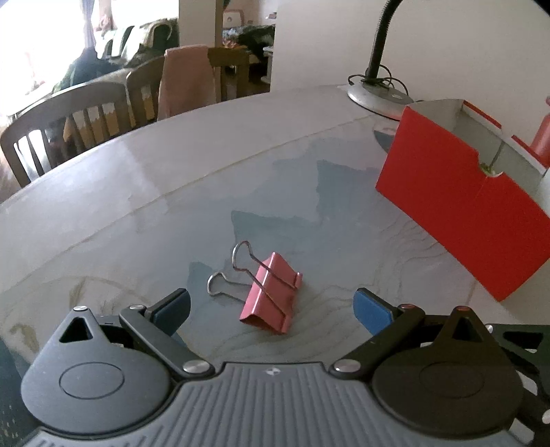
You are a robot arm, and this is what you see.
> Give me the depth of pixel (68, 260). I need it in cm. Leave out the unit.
17.9
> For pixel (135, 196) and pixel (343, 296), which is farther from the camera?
pixel (135, 196)
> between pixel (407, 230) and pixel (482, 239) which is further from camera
pixel (407, 230)
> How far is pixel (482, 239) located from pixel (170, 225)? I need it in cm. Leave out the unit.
28.8
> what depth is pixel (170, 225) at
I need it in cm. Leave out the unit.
21.6
